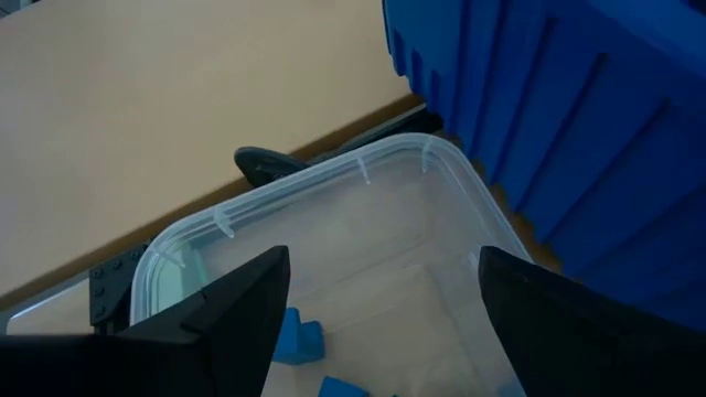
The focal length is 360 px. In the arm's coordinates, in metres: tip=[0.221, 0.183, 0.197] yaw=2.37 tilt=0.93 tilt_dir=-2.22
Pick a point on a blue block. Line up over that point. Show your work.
Blue block: at (300, 349)
Going straight down, the gripper lands at: (411, 363)
Offset right in the image ≈ -0.075 m
Offset up in the image ≈ 0.004 m
Image right, in the arm's axes = (cos(yaw), sin(yaw)) = (cos(2.37), sin(2.37)) = (-0.717, 0.697)
Image up, in the arm's axes = (-sin(yaw), cos(yaw)) = (-0.697, -0.717)
Move = offset right × image right + offset up × image up = -0.075 × (-0.717, 0.697) + 0.004 × (-0.697, -0.717) = (0.051, -0.055) m
Goal = tip + move = (0.221, 0.183) + (0.051, -0.055) = (0.272, 0.128) m
Distance to move = √(0.051² + (-0.055)²) = 0.075 m
Lined up before moving (within 0.02 m)? 0.075 ≥ 0.02, so no
